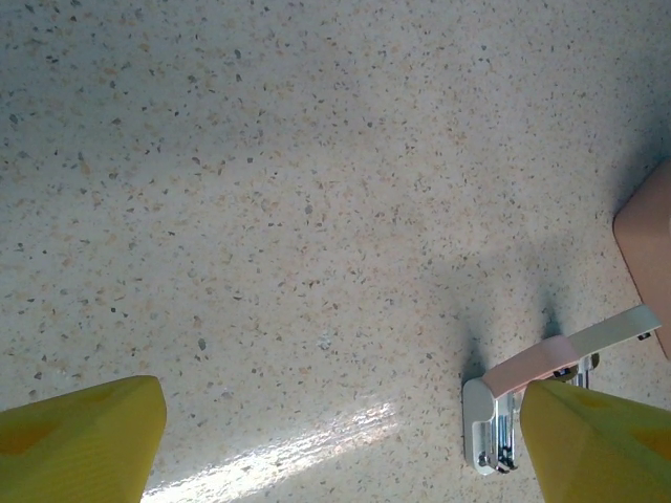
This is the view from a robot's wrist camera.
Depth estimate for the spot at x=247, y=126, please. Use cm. 20.2 centimeters
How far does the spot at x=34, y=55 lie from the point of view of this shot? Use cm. 16.3 centimeters
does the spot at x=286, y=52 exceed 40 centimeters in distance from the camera No
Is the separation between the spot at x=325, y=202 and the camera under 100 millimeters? No
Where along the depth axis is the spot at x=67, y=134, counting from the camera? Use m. 0.168 meters
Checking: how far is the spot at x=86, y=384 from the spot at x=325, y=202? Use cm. 13.9 centimeters
